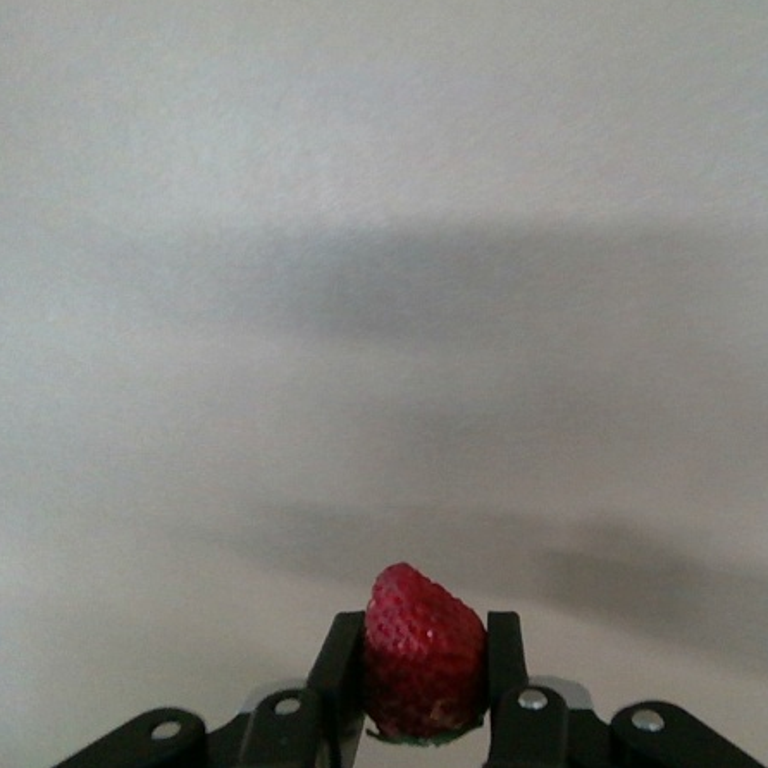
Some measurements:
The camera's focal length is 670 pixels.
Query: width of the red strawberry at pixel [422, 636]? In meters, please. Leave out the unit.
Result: 0.025
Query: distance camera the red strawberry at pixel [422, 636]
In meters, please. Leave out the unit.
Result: 0.136
